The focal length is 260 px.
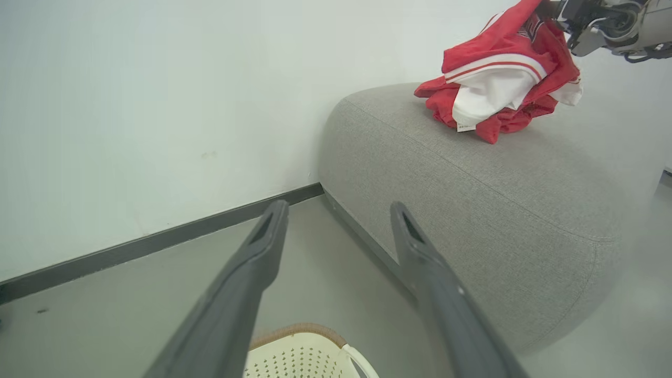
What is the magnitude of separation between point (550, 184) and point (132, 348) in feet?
2.356

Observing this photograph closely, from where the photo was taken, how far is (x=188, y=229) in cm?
60.2

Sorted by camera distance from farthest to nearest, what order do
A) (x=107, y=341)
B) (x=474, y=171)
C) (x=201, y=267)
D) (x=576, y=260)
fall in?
1. (x=201, y=267)
2. (x=107, y=341)
3. (x=474, y=171)
4. (x=576, y=260)

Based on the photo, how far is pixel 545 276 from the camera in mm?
307

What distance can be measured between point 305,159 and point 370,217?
0.901 feet

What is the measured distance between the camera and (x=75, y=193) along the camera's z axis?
1.385 ft

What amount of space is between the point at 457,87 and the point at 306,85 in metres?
0.315

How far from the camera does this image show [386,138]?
0.455m

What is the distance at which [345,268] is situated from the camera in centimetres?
61.4

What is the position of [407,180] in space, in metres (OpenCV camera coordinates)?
(0.112, -0.038, 0.426)

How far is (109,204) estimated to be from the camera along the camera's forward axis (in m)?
0.468

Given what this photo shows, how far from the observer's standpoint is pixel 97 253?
0.504 metres

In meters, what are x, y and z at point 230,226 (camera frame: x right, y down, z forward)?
(-0.288, 0.060, 0.664)

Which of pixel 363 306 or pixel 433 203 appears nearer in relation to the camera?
pixel 433 203

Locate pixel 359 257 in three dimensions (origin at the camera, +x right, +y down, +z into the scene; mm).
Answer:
(49, 136, 639)

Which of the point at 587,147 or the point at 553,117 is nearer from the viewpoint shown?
the point at 587,147

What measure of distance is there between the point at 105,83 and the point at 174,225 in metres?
0.321

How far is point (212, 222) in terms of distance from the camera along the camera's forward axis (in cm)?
63.1

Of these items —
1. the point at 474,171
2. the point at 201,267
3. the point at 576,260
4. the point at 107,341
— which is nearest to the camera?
the point at 576,260

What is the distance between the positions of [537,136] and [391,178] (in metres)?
0.254

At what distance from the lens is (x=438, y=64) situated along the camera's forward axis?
0.743m

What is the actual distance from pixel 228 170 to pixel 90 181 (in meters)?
0.243
